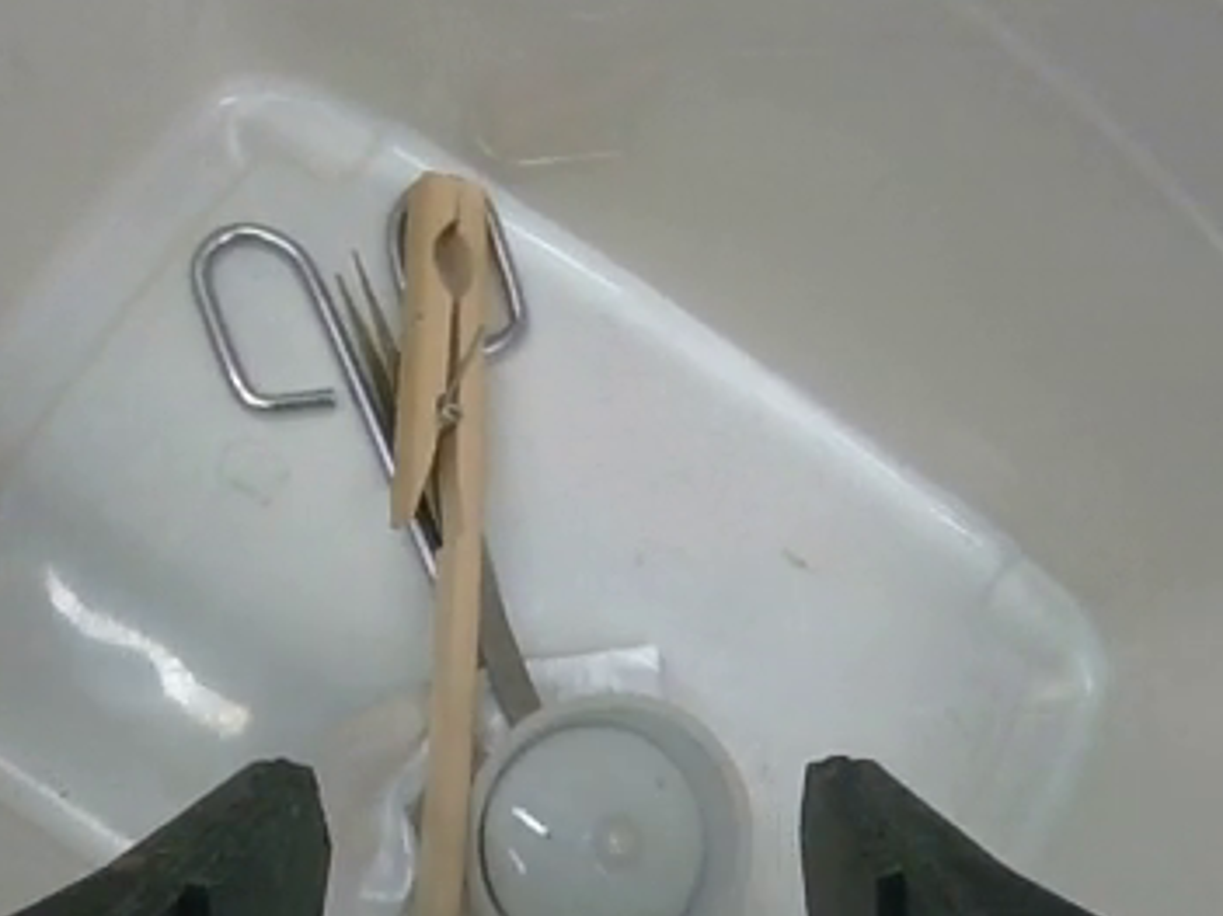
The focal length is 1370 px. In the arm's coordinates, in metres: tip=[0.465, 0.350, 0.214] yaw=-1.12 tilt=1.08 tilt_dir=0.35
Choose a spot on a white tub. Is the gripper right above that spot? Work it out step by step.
White tub: at (1085, 391)
Going straight down, the gripper lands at: (464, 838)
Gap right in the picture ≈ 0.125 m
Gap up in the picture ≈ 0.089 m
Picture right, in the arm's axes = (cos(yaw), sin(yaw)) = (cos(-1.12), sin(-1.12)) = (0.436, -0.900)
Picture up, in the arm's axes = (-sin(yaw), cos(yaw)) = (0.900, 0.436)
Move = gap right · picture right + gap up · picture up = 0.125 · (0.436, -0.900) + 0.089 · (0.900, 0.436) = (0.135, -0.074) m
New position = tip + move = (0.465, 0.350) + (0.135, -0.074) = (0.600, 0.276) m
Length of the move = √(0.135² + (-0.074)²) = 0.154 m
Lined up (within 0.02 m)? 0.154 ≥ 0.02, so no
